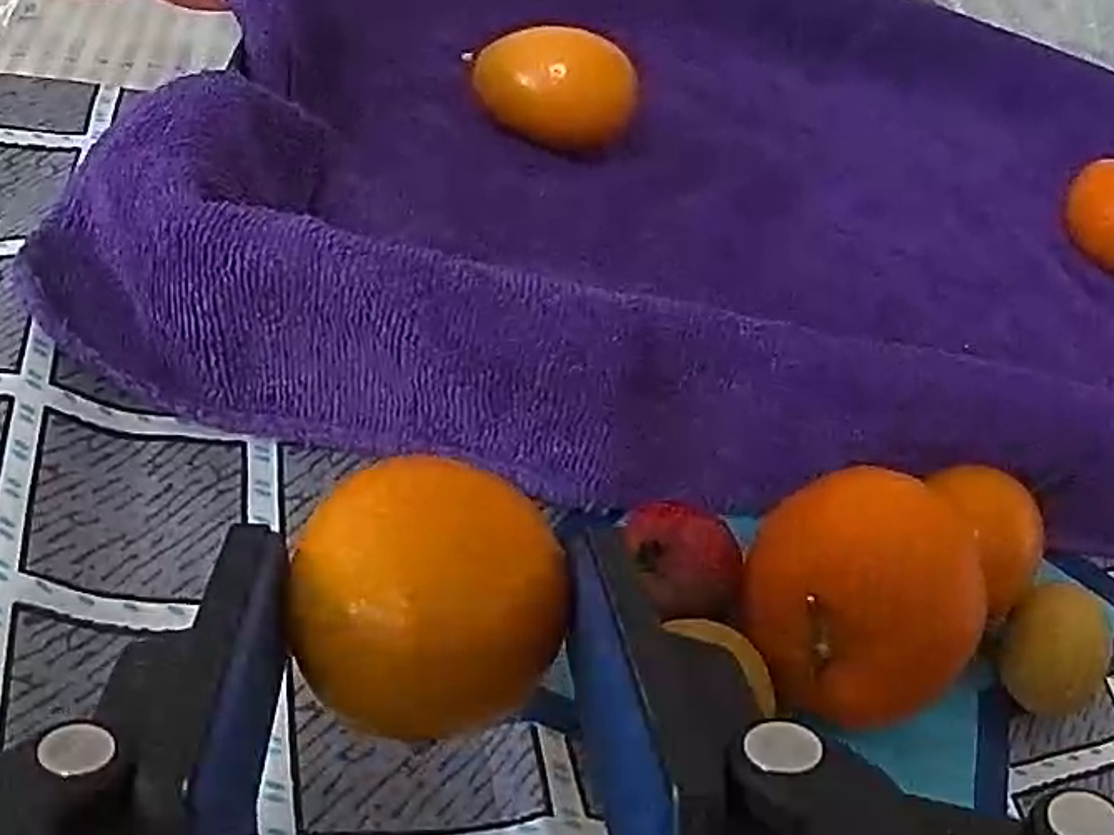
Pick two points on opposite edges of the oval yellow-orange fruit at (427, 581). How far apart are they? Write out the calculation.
Real span: about 3.1 cm
Edges: (427, 457), (427, 739)
Apparent span = 739 - 457 = 282 px
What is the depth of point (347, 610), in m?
0.10
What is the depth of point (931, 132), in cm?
31.9
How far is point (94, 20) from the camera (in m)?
0.29
